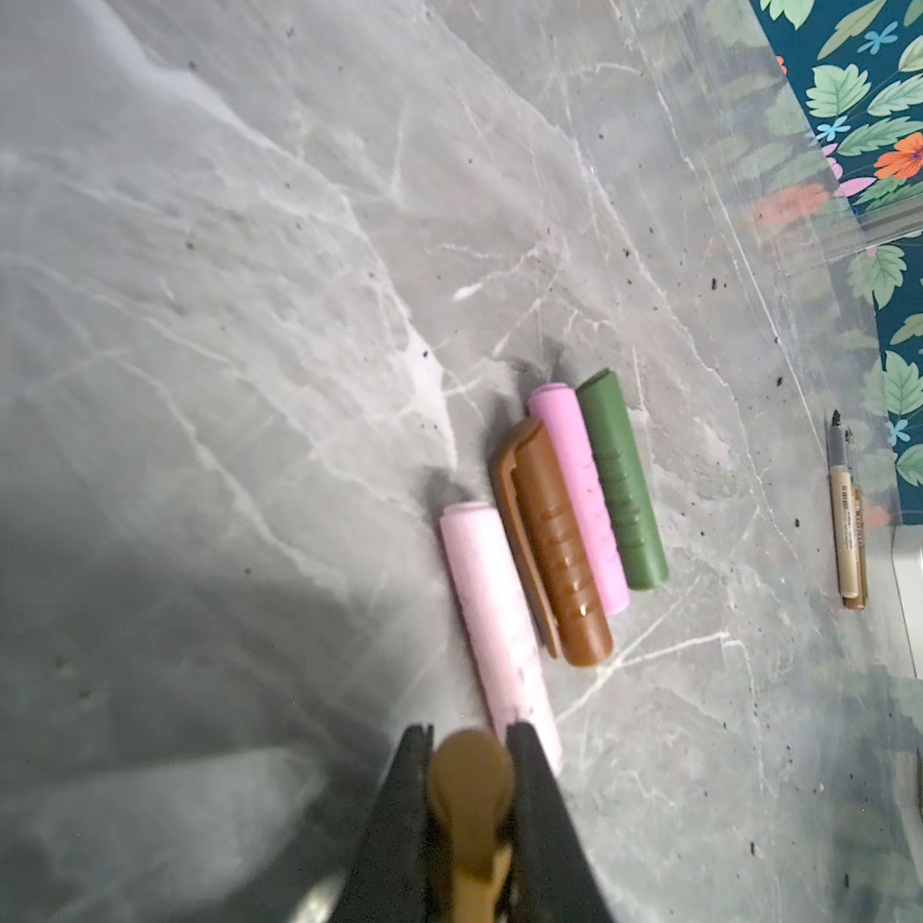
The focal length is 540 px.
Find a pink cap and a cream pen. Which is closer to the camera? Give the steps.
Pink cap: at (551, 404), depth ≈ 13.5 cm
Cream pen: at (840, 484), depth ≈ 37.9 cm
Compare the depths: 13.5 < 37.9
Answer: pink cap
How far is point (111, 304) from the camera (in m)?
0.08
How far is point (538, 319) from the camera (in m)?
0.15
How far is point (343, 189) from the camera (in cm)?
10.8
